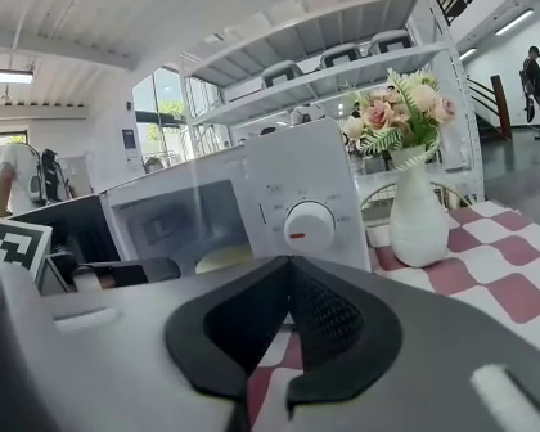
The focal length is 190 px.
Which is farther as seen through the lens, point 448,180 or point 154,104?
point 154,104

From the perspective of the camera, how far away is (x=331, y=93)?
4.483ft

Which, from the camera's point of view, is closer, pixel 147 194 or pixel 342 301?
pixel 342 301

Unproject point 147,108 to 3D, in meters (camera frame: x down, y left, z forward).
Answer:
(-2.319, 2.991, 3.767)

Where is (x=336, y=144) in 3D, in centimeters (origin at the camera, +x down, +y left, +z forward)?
(-5.0, -4.8, 12.7)

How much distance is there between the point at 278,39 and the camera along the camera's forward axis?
100.9cm

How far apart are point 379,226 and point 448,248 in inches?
7.17

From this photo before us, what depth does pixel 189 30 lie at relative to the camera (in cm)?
153.5

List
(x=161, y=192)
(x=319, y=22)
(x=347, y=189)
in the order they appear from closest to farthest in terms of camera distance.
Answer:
(x=347, y=189)
(x=161, y=192)
(x=319, y=22)

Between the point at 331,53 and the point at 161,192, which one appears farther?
the point at 331,53

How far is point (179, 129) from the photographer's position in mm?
4474

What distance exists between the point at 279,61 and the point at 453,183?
5.505ft

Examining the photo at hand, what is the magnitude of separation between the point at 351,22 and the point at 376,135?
1471 millimetres

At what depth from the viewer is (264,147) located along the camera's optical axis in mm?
145

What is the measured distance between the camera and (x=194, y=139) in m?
1.455

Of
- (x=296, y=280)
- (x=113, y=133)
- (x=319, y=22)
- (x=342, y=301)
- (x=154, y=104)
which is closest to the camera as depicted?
(x=342, y=301)

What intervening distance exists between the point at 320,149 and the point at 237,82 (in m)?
2.026

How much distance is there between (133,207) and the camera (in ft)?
1.188

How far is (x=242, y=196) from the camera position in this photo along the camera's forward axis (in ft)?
0.683

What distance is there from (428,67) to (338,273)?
181.0 cm

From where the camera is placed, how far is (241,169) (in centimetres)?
19.6

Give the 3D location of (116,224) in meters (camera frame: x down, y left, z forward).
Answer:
(0.030, 0.285, 0.328)

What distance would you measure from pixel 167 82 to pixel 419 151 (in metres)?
5.685
